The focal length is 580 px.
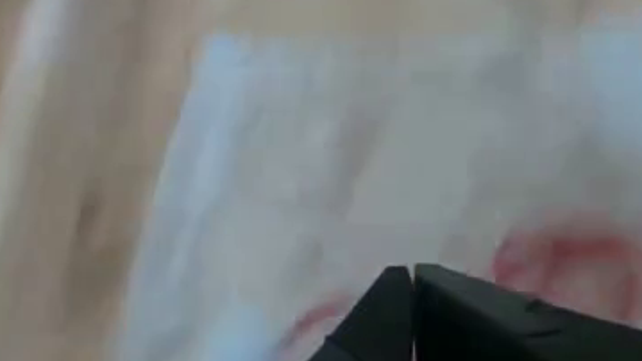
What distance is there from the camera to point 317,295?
0.538ft

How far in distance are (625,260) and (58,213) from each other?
179 millimetres

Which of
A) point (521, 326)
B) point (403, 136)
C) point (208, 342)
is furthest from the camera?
point (403, 136)

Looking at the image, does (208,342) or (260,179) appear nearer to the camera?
(208,342)

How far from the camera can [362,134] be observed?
0.632 feet

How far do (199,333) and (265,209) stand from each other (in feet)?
0.14

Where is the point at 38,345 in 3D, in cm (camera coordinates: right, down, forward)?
(-8.3, 4.9, 17.4)

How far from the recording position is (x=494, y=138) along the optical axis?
0.18m

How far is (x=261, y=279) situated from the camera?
0.560 ft

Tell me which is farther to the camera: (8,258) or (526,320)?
(8,258)

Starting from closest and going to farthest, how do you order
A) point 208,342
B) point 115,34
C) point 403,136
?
point 208,342, point 403,136, point 115,34

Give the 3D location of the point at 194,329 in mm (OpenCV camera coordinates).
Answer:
(-36, 43, 166)

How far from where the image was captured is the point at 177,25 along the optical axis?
24.5cm

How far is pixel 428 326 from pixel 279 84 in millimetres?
148

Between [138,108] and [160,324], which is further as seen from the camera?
[138,108]

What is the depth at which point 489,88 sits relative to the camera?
0.19 meters

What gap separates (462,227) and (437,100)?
4.9cm

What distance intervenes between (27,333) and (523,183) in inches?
6.10

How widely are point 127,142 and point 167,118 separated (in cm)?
1.6

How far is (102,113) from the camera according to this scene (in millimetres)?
224

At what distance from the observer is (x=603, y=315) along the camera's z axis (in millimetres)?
143

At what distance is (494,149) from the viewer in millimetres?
178

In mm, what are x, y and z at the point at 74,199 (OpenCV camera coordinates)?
(-84, 7, 204)
